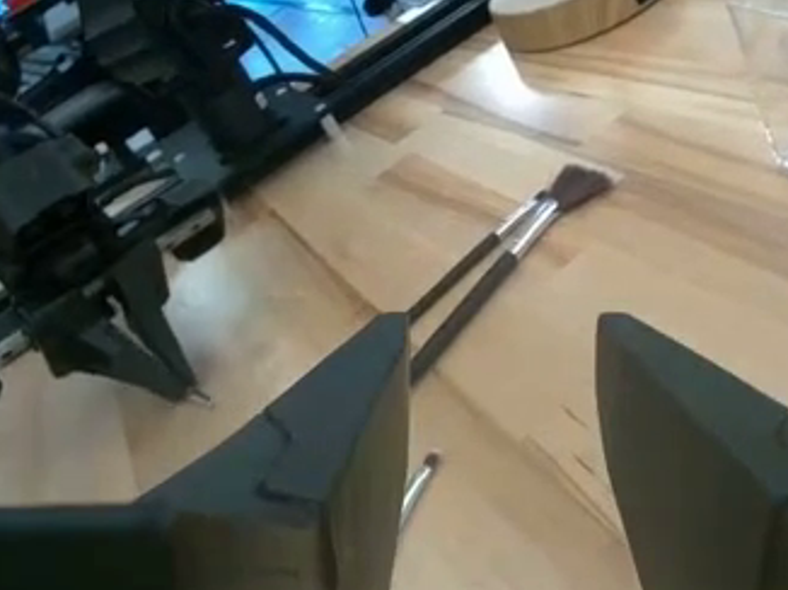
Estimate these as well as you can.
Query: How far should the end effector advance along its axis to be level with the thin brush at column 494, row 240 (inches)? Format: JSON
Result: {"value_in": 10.4}
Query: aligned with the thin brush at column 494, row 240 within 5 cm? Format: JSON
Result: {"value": false}
